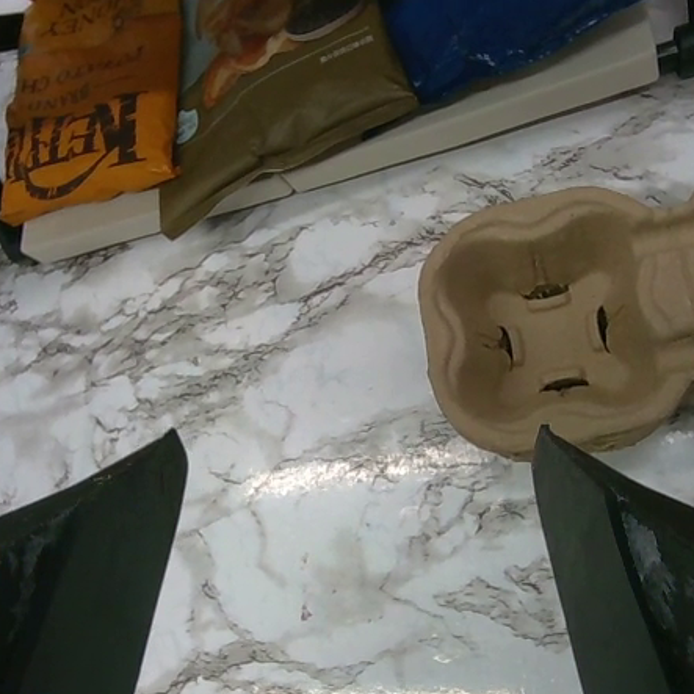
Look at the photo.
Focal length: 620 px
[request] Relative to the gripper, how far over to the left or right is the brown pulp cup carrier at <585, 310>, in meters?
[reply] Should be 0.102 m right.
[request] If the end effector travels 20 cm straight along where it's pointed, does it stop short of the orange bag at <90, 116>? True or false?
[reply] true
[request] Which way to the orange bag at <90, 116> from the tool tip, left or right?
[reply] Left, judging by the image.
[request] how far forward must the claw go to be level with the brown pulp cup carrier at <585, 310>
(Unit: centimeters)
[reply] 12.4 cm ahead.
